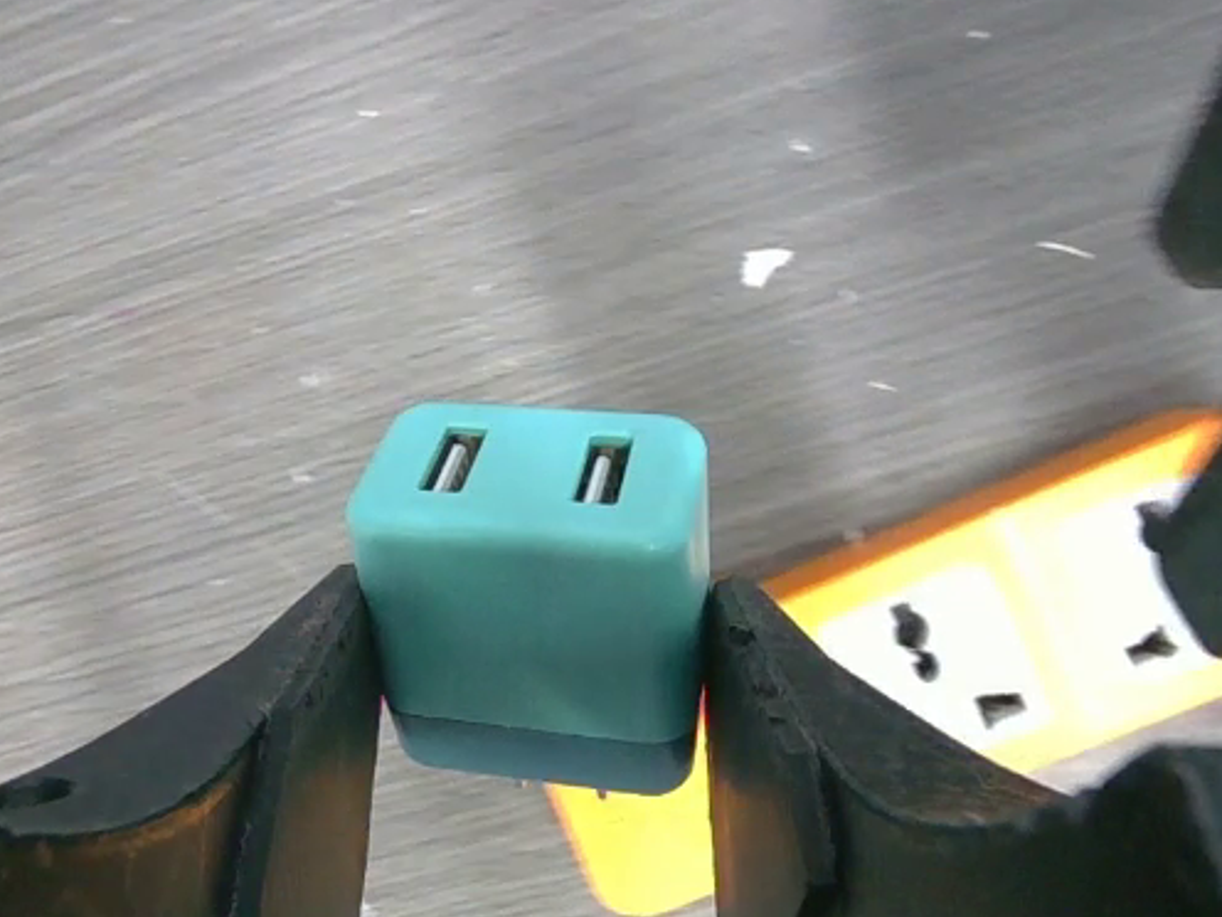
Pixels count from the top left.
If the wrist camera were rolled a half turn about its viewing axis before the shot, which side of the teal USB plug located at (526, 509) would the power strip located at (999, 610) appear on, left or right?
A) right
B) left
B)
Suppose scene points in front of the lens get negative z values. Which object's z is the maximum of the two, the teal USB plug located at (526, 509) or the power strip located at (999, 610)?
A) the power strip
B) the teal USB plug
B)
For the longest reach from an image edge to the power strip located at (999, 610), should the arm enter from the left or right edge?
A) left
B) right
A)
